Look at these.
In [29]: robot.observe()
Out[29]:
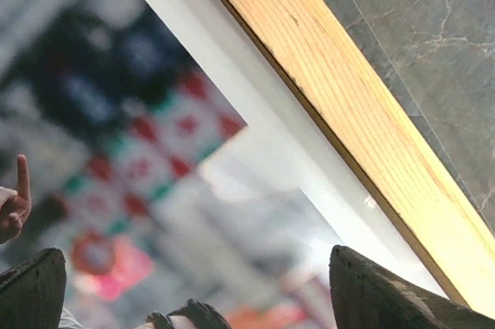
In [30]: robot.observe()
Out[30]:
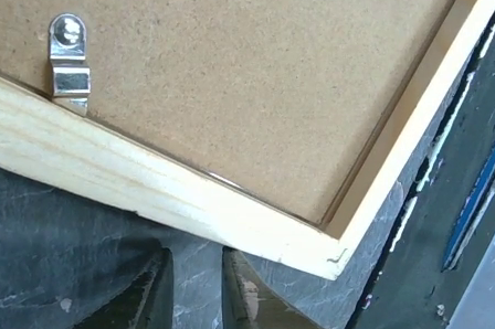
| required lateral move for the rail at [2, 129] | left |
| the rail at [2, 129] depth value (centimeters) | 9.6 |
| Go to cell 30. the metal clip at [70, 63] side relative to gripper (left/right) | left |
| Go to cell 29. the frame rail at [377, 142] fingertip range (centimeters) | 6.4 |
